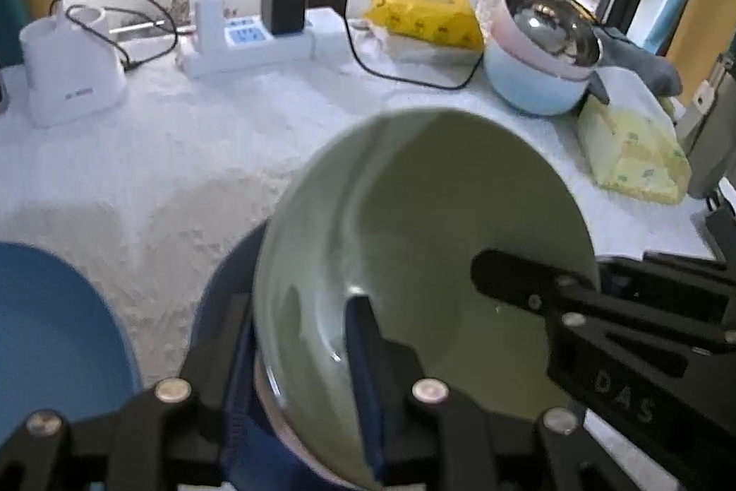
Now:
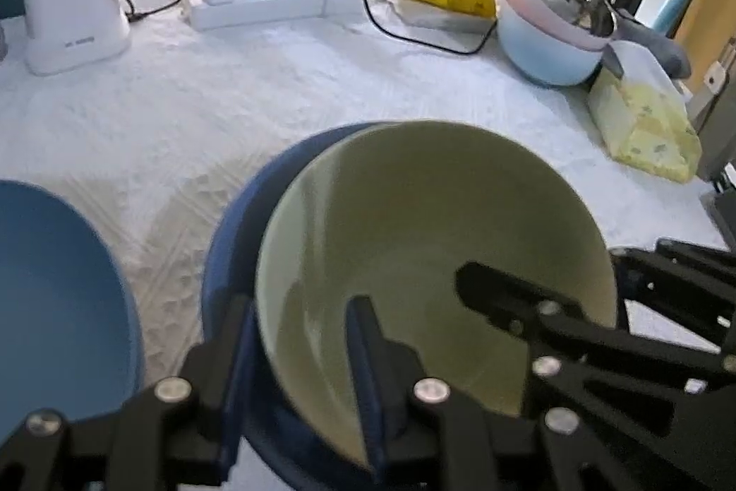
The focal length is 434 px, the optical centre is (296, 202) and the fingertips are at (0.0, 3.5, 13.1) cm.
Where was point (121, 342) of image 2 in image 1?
[125, 389]
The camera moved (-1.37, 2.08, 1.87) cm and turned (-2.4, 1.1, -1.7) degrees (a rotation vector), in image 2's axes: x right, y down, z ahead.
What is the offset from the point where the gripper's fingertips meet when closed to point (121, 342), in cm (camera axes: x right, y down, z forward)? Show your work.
In image 1: (125, 389)
Lens distortion: too large to triangulate
Depth ≈ 17.6 cm
Right of the camera ≈ -7.8 cm
Down from the camera ≈ 6.3 cm
From the fingertips = (right, down, depth) − fingertips = (-7.8, 6.3, 17.6) − (0.0, 3.5, 13.1) = (-7.8, 2.8, 4.5) cm
Between the fingers? no
